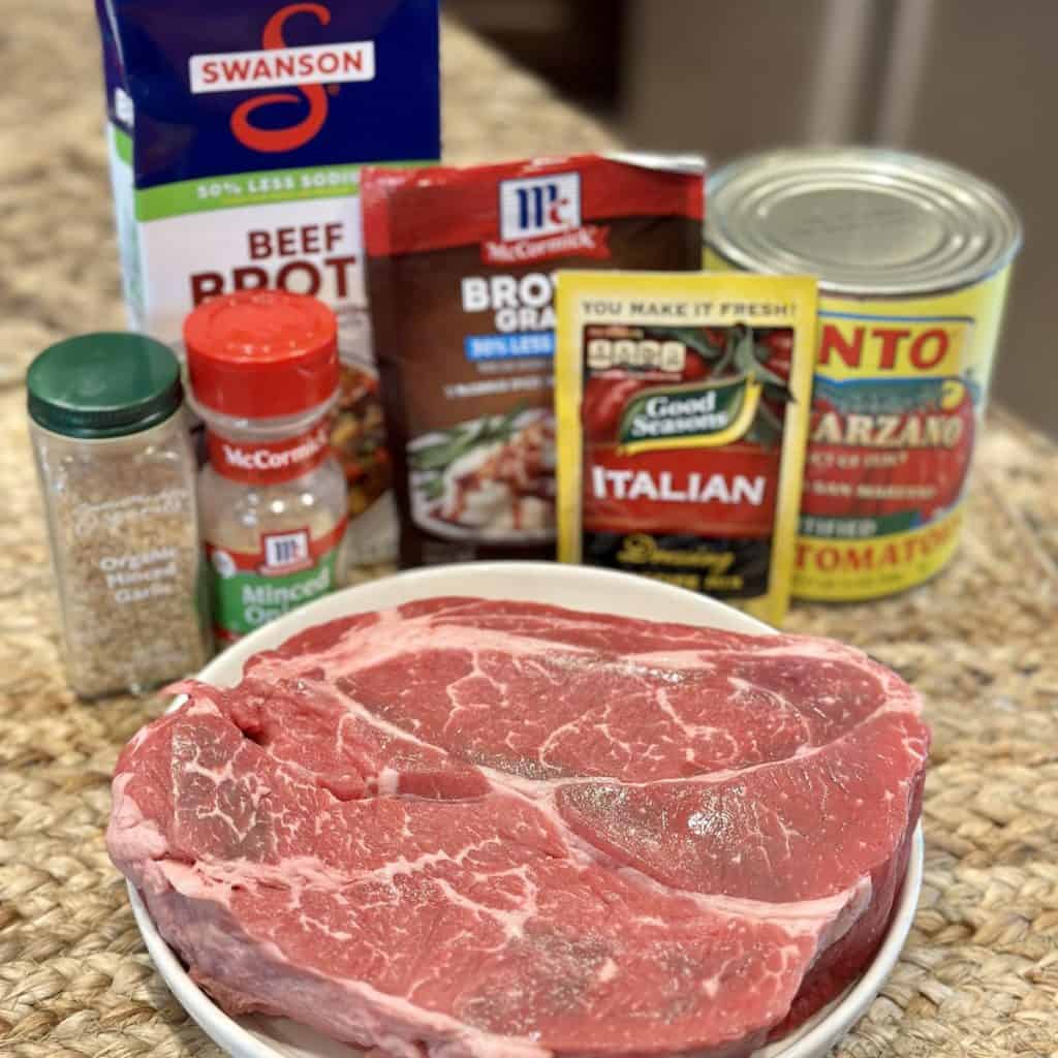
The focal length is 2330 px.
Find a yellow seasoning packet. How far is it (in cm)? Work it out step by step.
Pixel: (686, 427)
Opposite edges: (670, 274), (702, 591)
Span in the image = √((702 − 670)² + (591 − 274)²) = 319 px
True span ≈ 9.9 cm
Depth = focal length × true span ÷ span in the image = 2330 × 9.9 ÷ 319 = 72.3 cm
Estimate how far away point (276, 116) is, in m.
0.692
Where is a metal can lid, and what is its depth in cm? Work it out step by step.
Pixel: (861, 219)
Opposite edges: (708, 207), (1019, 236)
Span in the image = √((1019 − 708)² + (236 − 207)²) = 312 px
True span ≈ 9.9 cm
Depth = focal length × true span ÷ span in the image = 2330 × 9.9 ÷ 312 = 73.9 cm
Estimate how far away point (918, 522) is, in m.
0.747
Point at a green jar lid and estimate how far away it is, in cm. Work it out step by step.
Pixel: (103, 385)
Opposite edges: (29, 393), (179, 378)
Span in the image = √((179 − 29)² + (393 − 378)²) = 151 px
True span ≈ 4.3 cm
Depth = focal length × true span ÷ span in the image = 2330 × 4.3 ÷ 151 = 66.4 cm
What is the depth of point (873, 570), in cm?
75.4
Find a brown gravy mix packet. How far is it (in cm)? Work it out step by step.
Pixel: (498, 325)
Opposite edges: (409, 564), (562, 158)
Span in the image = √((562 − 409)² + (564 − 158)²) = 434 px
True span ≈ 13.5 cm
Depth = focal length × true span ÷ span in the image = 2330 × 13.5 ÷ 434 = 72.5 cm
